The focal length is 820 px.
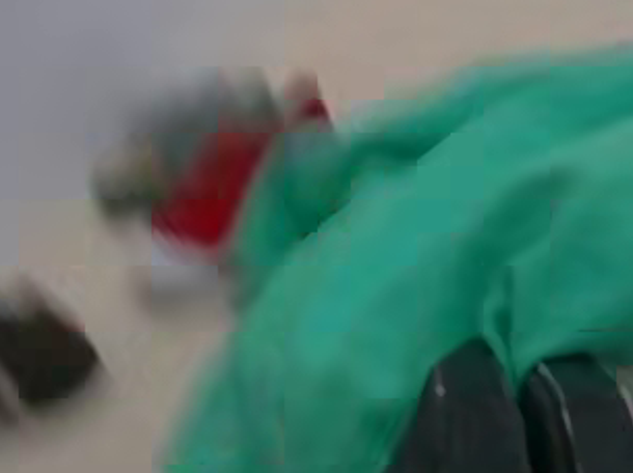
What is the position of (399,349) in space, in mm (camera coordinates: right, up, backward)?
(10, -14, -100)

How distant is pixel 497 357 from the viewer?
8.3 centimetres

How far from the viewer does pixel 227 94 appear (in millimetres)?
650

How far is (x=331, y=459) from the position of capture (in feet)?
0.337

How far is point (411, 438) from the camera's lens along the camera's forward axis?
0.234ft

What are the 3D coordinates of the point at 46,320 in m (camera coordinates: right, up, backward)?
(-0.149, -0.047, -0.470)

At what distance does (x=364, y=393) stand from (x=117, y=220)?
53.8 centimetres

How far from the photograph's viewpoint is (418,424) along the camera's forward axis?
2.88 inches

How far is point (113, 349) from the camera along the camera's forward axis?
1.634ft

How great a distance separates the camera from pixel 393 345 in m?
0.101

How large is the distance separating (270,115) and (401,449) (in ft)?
1.753

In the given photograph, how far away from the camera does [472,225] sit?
0.354 feet

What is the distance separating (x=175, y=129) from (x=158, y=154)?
0.089 ft

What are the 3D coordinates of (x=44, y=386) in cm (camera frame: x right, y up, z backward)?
(-15.2, -8.5, -47.2)

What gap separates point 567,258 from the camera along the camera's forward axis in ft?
0.306
